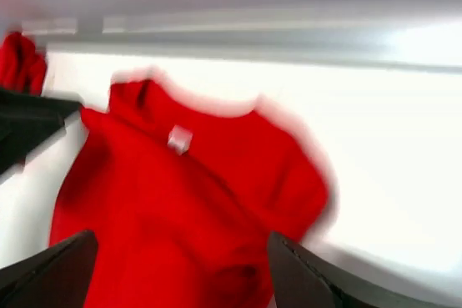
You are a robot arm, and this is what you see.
Question: I want to know the distance between the gripper fingertips and the cloth at x=181, y=289.
[a] 8 centimetres
[b] 4 centimetres
Answer: a

